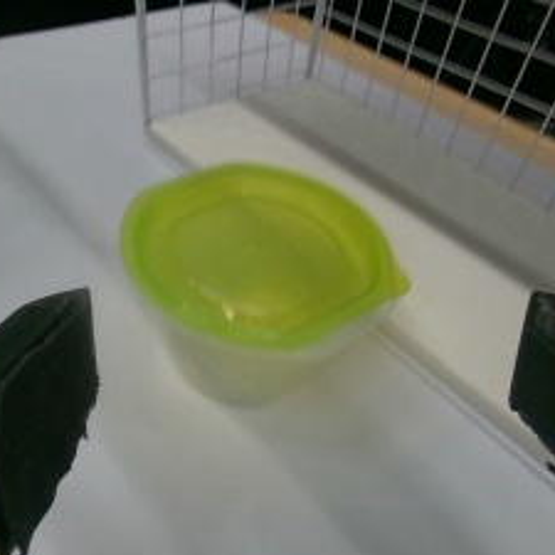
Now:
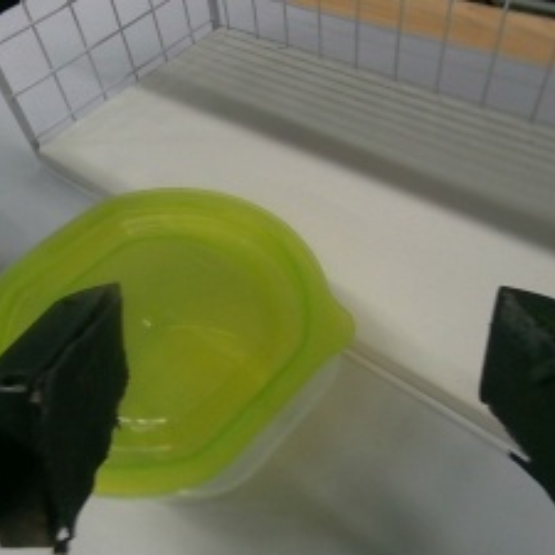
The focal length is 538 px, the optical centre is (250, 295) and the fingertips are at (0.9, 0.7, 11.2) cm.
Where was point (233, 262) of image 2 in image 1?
[320, 229]
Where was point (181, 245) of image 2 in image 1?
[281, 209]
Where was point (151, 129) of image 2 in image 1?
[247, 135]
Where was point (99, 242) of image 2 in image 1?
[220, 189]
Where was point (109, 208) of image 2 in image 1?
[231, 169]
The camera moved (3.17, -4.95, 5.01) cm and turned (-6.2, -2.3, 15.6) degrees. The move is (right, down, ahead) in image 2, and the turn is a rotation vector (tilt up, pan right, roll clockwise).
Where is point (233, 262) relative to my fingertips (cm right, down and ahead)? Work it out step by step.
Same point in image 1: (320, 229)
Lens distortion: small
Without the rotation = (320, 229) rotated by (6.2, 2.3, -15.6) degrees = (315, 149)
Disparity in y = 149 - 262 = -113 px
Pixels from centre = 149 - 295 = -146 px
Depth = (focal length · move down - pixels from centre · move ahead) / disparity = (538 · (-4.95) - (-146) · 5.01) / (-113) = (-2663.1 - (-731.46)) / (-113) = -1931.64 / (-113) = 17.1 cm
Right of the camera = (x - centre x) · depth / focal length = (233 - 250) · 17.1 / 538 = -0.5 cm
Down from the camera = (y - centre y) · depth / focal length = (262 - 295) · 17.1 / 538 = -1.0 cm
From the fingertips = (right, down, depth) - fingertips = (-0.5, -1.0, 17.1) - (0.9, 0.7, 11.2) = (-1.4, -1.7, 5.9) cm
Would closing now pinch that exact spot? no
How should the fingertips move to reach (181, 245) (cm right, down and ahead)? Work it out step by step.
Same point in image 1: (281, 209)
Lens distortion: small
Without the rotation = (281, 209) rotated by (6.2, 2.3, -15.6) degrees = (271, 140)
Disparity in y = 140 - 245 = -105 px
Pixels from centre = 140 - 295 = -155 px
Depth = (focal length · move down - pixels from centre · move ahead) / disparity = (538 · (-4.95) - (-155) · 5.01) / (-105) = (-2663.1 - (-776.55)) / (-105) = -1886.55 / (-105) = 18.0 cm
Right of the camera = (x - centre x) · depth / focal length = (181 - 250) · 18.0 / 538 = -2.3 cm
Down from the camera = (y - centre y) · depth / focal length = (245 - 295) · 18.0 / 538 = -1.7 cm
From the fingertips = (right, down, depth) - fingertips = (-2.3, -1.7, 18.0) - (0.9, 0.7, 11.2) = (-3.2, -2.4, 6.8) cm
Would closing now pinch that exact spot? no
